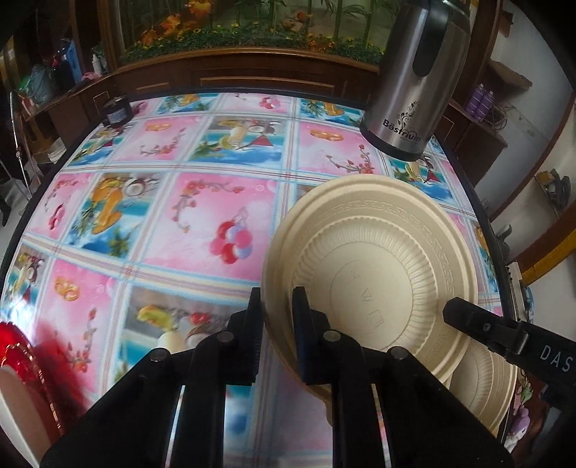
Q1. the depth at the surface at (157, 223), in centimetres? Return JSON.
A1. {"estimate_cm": 21.7}

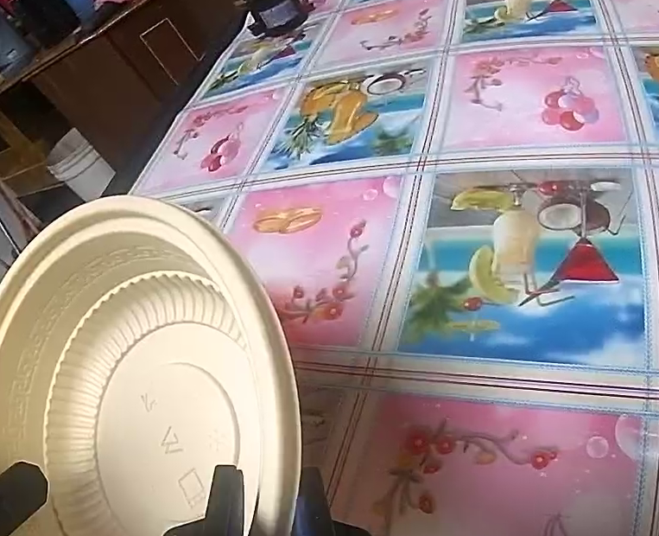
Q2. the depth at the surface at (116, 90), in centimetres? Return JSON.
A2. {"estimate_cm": 154.3}

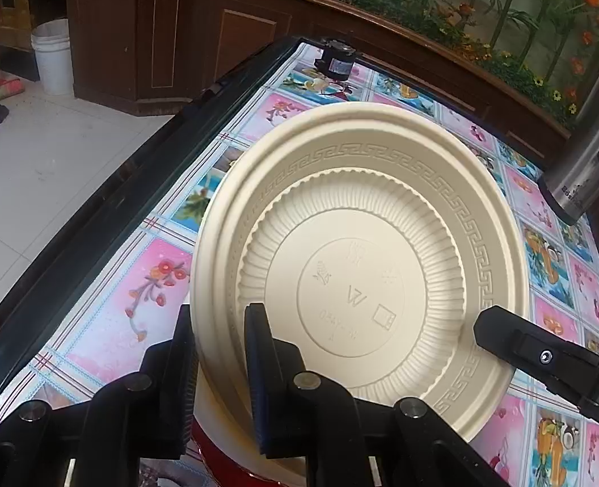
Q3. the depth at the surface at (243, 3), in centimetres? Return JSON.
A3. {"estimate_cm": 113.3}

